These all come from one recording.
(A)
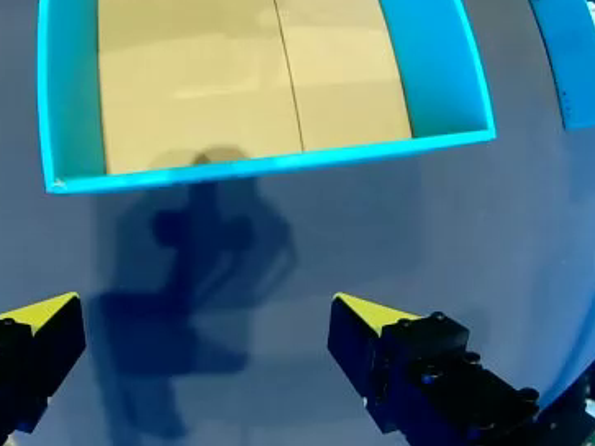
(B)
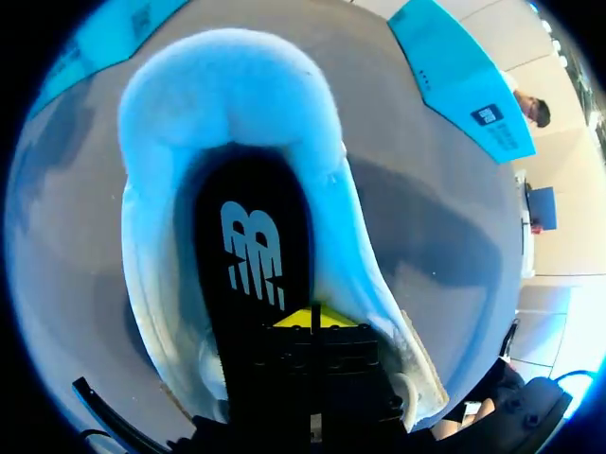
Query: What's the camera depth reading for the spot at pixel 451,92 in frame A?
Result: I'd estimate 32 cm.
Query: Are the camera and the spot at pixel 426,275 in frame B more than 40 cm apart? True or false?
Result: False
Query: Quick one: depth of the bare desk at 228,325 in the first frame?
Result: Roughly 37 cm.
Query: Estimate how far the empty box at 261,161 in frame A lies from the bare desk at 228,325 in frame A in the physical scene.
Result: I'd say 22 cm.
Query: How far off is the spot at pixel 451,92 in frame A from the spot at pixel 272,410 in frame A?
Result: Roughly 42 cm in a straight line.
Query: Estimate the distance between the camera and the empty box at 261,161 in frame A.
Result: Depth: 22 cm.
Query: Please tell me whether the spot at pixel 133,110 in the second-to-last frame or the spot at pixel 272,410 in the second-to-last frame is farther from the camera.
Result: the spot at pixel 272,410 in the second-to-last frame
